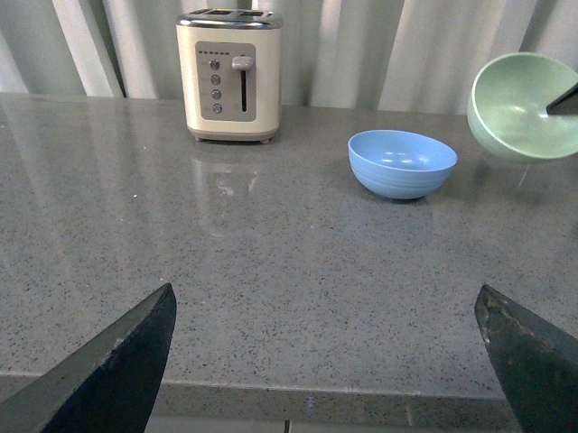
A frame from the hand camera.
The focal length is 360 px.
the blue bowl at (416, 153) along-axis offset from the jaw tips: 39.7 centimeters
the blue bowl sideways distance from gripper: Right by 16.8 centimeters
